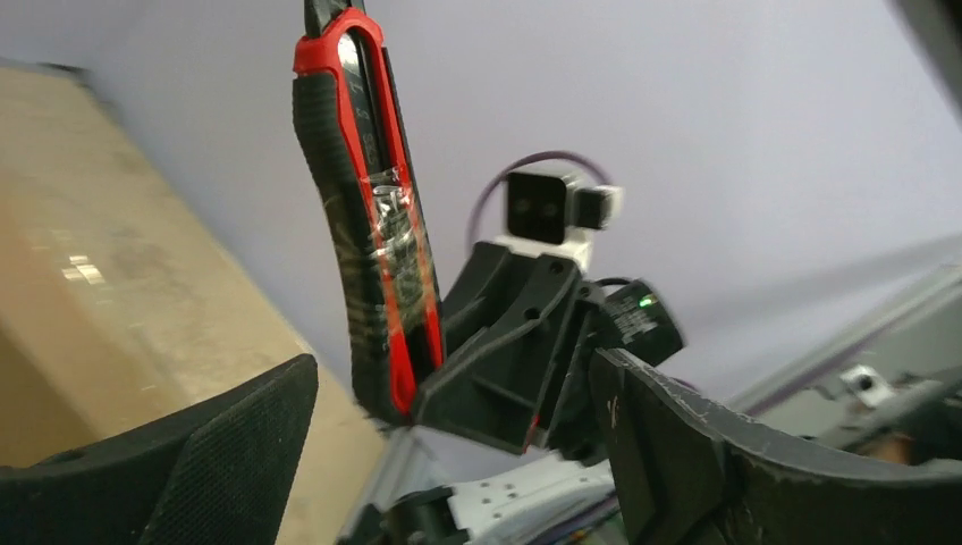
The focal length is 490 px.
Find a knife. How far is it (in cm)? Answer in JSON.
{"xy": [373, 237], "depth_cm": 14.0}
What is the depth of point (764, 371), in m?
0.745
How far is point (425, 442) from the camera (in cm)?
84.1
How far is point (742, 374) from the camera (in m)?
0.750
